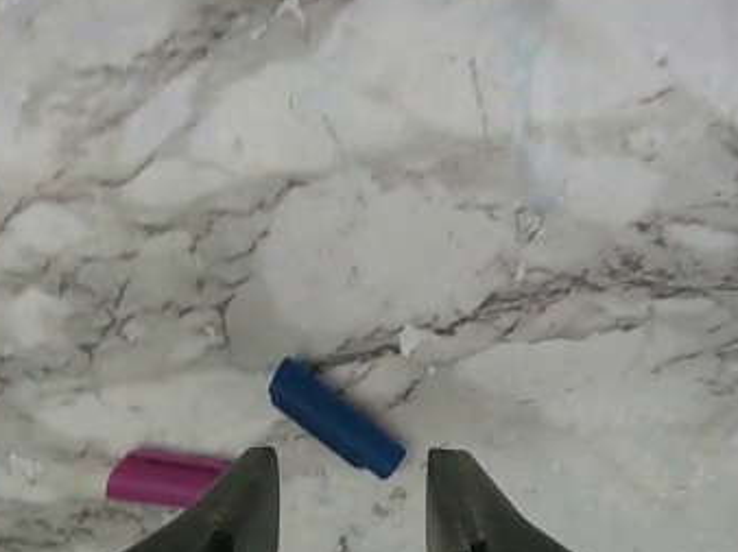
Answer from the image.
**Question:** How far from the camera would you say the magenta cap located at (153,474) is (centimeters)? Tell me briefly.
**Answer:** 24.1 cm or so.

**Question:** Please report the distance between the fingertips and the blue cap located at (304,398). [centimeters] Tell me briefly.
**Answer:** About 8.3 cm.

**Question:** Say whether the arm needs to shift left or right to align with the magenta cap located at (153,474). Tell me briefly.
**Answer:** Pretty sure it's left.

